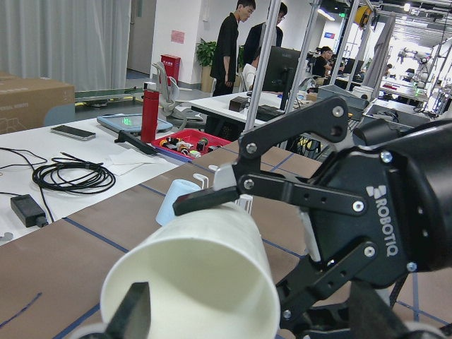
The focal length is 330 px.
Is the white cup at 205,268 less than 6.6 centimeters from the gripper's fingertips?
yes

